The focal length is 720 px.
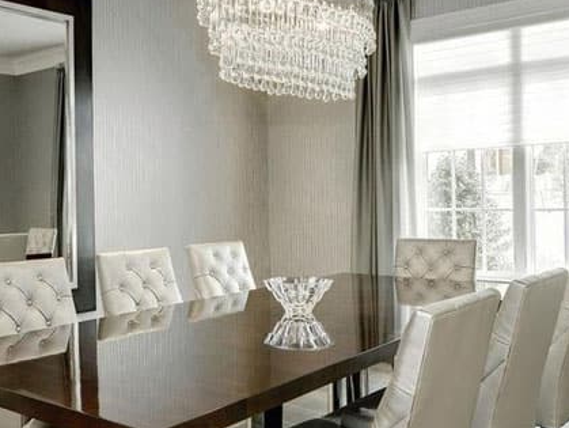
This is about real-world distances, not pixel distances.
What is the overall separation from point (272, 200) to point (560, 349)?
147 inches

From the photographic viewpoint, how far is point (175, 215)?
17.2ft

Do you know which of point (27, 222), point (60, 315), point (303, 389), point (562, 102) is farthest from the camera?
point (562, 102)

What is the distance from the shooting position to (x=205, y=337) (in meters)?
2.41

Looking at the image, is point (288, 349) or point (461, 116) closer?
point (288, 349)

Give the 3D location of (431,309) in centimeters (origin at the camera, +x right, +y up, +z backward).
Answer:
(30, -20, -159)

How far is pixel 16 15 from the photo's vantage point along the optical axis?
13.3 feet

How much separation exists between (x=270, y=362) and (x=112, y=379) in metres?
0.46

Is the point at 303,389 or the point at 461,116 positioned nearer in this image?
the point at 303,389

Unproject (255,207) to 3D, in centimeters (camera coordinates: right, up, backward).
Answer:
(-25, 6, -604)

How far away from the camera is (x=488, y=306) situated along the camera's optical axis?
1.81m

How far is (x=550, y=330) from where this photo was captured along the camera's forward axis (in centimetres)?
239

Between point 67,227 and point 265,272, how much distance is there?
2186mm

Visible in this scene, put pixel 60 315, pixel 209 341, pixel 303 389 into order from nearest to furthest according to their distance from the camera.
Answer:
pixel 303 389 → pixel 209 341 → pixel 60 315

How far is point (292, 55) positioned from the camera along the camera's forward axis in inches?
125

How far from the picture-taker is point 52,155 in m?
4.24

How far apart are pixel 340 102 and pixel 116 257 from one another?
2945 mm

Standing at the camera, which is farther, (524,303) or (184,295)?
(184,295)

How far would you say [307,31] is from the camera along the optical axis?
313 cm

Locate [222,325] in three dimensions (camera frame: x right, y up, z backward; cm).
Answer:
(-23, -41, -263)

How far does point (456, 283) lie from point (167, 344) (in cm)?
202

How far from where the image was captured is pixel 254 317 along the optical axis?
2803 millimetres

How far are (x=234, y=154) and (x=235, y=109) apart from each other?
37cm
